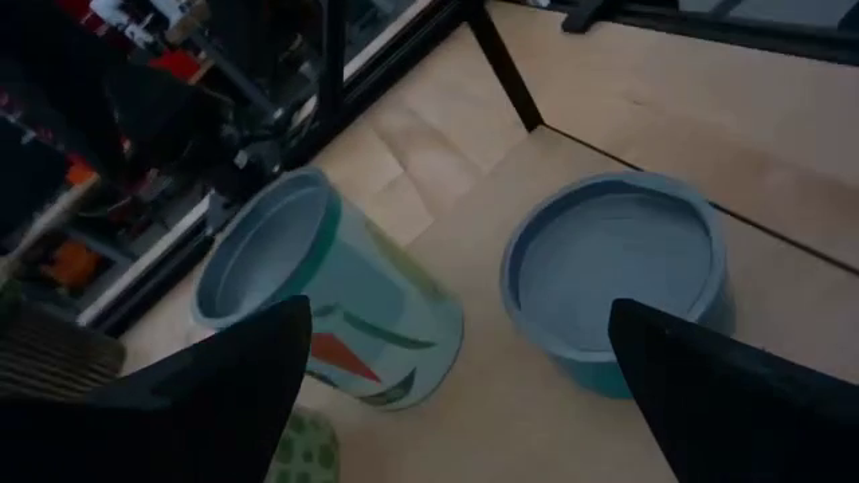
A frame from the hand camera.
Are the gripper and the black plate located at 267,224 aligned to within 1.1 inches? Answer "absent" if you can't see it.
absent
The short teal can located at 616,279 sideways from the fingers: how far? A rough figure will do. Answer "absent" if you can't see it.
Right by 2 inches.
